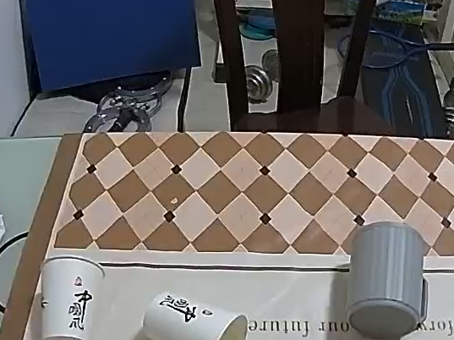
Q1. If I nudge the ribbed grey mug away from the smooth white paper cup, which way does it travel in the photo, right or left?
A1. right

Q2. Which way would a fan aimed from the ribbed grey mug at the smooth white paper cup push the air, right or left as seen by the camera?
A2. left

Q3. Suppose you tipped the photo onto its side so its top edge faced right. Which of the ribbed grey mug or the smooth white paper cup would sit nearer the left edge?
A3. the smooth white paper cup

